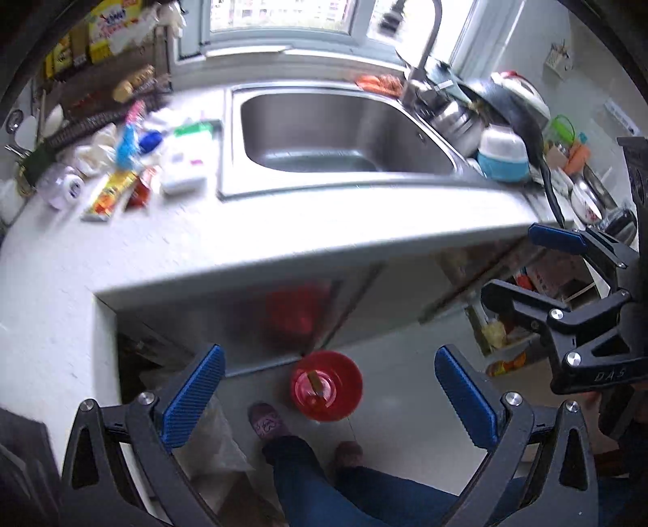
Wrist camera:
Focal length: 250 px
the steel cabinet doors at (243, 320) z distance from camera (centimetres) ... 37
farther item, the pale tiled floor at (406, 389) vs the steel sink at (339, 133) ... pale tiled floor
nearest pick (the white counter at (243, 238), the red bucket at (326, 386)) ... white counter
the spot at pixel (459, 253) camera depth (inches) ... 16
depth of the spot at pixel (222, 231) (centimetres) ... 22
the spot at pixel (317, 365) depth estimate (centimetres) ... 76
